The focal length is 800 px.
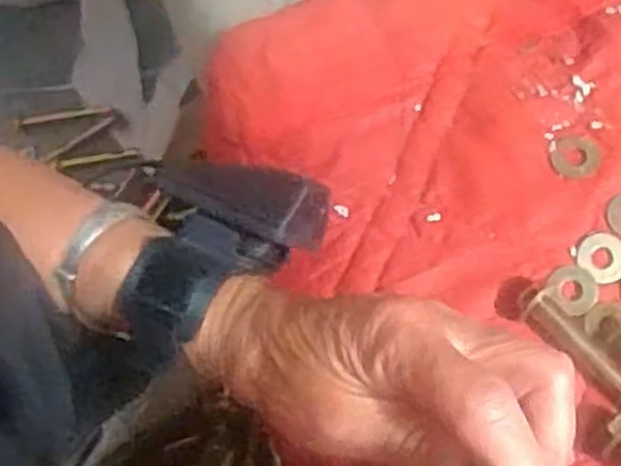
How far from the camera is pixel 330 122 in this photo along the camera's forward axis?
412mm

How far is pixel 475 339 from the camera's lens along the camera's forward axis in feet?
0.838

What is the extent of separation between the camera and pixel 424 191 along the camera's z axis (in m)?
0.396

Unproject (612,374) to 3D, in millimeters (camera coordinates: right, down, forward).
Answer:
(136, 64, 352)

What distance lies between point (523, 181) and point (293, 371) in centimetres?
18.5

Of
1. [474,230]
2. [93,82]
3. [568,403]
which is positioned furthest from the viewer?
[93,82]

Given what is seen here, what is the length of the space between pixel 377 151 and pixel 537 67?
0.096 meters

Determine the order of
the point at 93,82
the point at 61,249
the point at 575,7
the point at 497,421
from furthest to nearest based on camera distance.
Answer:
the point at 93,82 → the point at 575,7 → the point at 61,249 → the point at 497,421

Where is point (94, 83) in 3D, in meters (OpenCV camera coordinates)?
(-0.244, -0.169, 0.930)

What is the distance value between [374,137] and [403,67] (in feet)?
0.138

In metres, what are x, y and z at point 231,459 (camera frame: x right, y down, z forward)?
(-0.055, 0.159, 0.555)

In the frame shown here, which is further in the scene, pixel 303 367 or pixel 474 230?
pixel 474 230

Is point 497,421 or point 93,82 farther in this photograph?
point 93,82

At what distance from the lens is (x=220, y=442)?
0.564 metres

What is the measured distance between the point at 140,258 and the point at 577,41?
25.8cm

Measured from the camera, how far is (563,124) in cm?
40.7

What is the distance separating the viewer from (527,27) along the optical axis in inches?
16.74

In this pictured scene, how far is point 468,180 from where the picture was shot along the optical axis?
39.6cm

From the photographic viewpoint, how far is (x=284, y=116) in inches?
16.41

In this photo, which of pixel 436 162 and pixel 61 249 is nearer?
pixel 61 249

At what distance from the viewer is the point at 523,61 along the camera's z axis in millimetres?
419
